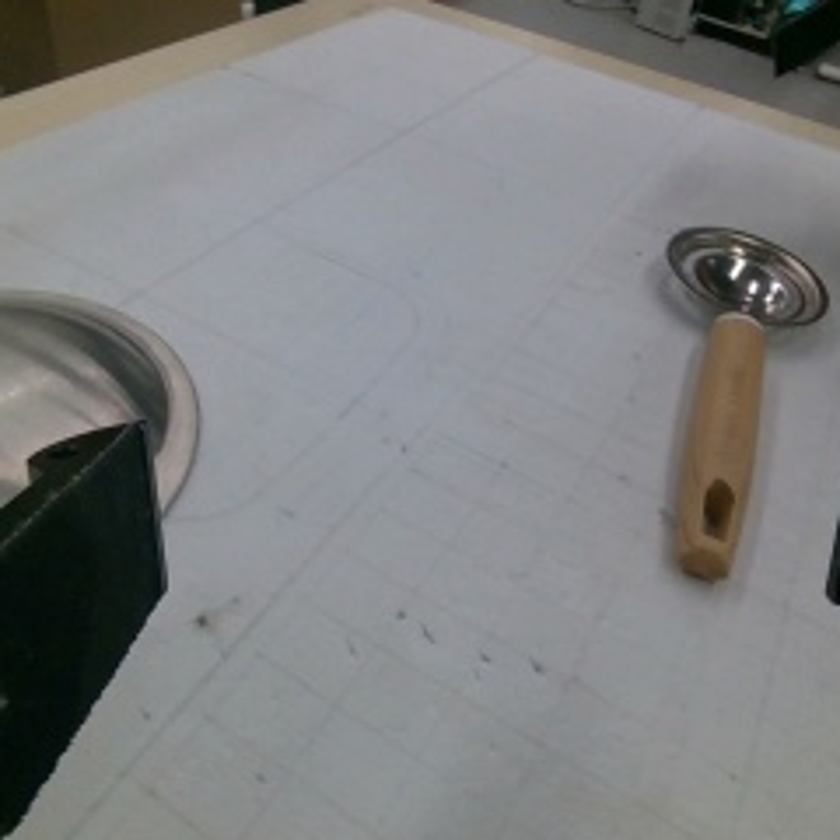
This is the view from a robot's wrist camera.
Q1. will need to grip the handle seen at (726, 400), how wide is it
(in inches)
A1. around 0.9 inches

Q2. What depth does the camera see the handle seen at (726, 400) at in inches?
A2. around 10.5 inches

